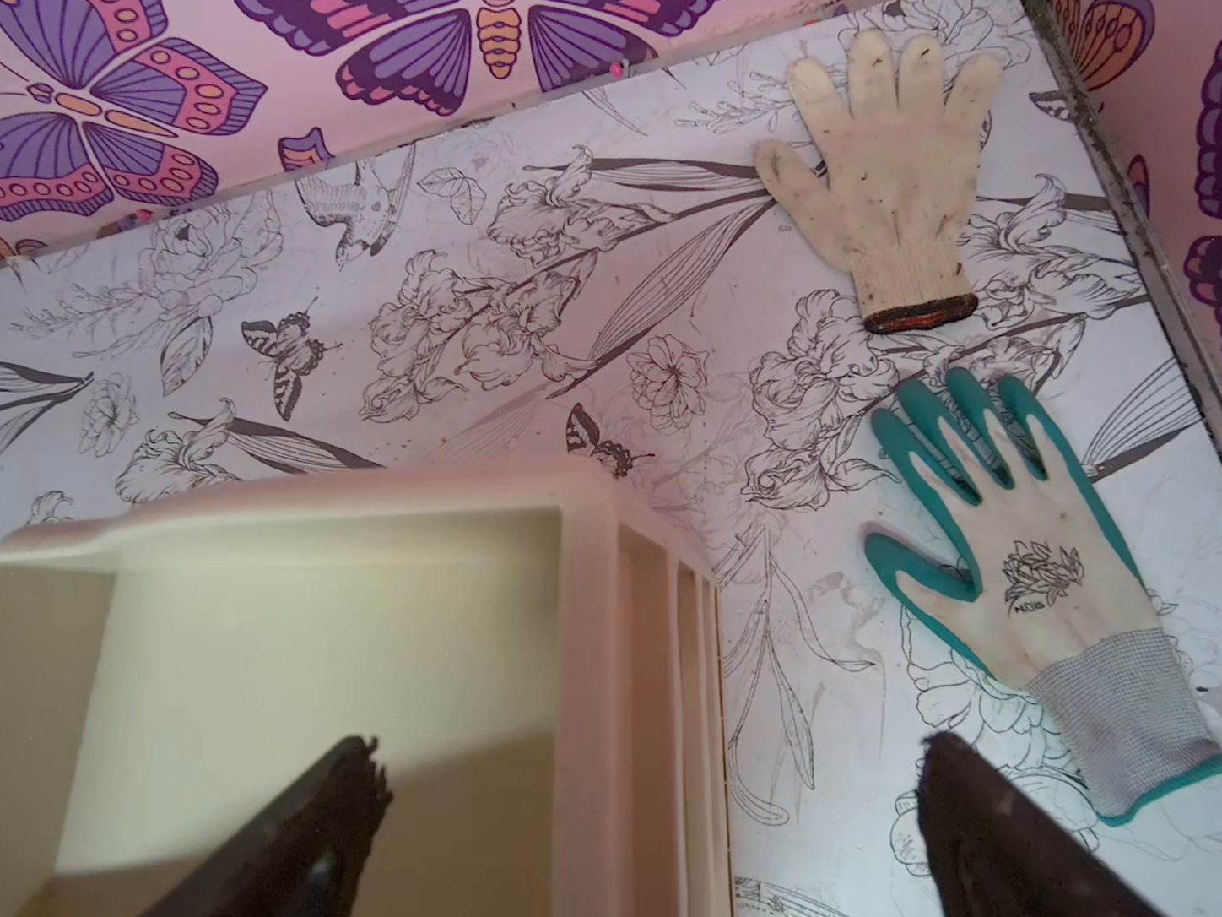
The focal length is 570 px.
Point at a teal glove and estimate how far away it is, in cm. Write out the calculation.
Position in the image: (1040, 609)
Edges: (951, 644), (1125, 543)
Span in the image = sqrt((1125 - 951)^2 + (644 - 543)^2) = 201 px
Actual span ≈ 10.6 cm
Depth = focal length * actual span / span in the image = 570 * 10.6 / 201 = 30.1 cm
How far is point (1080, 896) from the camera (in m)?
0.063
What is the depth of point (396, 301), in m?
0.440
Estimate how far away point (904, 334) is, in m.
0.365
